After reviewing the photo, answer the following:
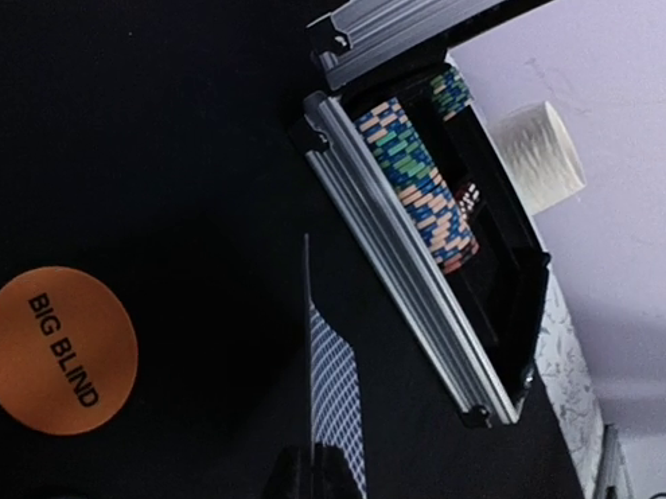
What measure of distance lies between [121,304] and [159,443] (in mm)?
44

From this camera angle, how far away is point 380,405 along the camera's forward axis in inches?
8.08

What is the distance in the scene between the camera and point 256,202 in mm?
187

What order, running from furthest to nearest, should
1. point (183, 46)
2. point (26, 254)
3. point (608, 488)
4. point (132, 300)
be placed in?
point (608, 488)
point (183, 46)
point (132, 300)
point (26, 254)

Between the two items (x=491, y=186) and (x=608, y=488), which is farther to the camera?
(x=608, y=488)

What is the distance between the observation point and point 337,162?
0.214 meters

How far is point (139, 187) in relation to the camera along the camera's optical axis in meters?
0.148

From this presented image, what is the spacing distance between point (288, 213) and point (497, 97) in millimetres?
453

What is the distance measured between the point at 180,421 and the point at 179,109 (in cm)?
11.8

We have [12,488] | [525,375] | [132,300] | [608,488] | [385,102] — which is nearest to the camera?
[12,488]

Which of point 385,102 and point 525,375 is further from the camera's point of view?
point 525,375

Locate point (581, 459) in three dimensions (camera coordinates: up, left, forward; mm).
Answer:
(-230, -273, 417)

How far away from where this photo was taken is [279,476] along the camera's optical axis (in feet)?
0.257

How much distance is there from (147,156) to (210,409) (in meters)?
0.091

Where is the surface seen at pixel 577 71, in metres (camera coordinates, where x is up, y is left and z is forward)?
(0.213, -0.302, 0.478)

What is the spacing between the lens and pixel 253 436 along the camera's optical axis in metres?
0.151

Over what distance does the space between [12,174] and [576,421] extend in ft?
1.726

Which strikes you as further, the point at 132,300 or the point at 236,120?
the point at 236,120

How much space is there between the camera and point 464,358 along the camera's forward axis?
0.233m

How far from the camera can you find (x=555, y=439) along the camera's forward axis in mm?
365

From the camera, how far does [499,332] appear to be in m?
0.301

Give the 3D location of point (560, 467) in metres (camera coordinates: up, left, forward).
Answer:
(-0.204, -0.214, 0.362)

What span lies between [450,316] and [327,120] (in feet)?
0.370
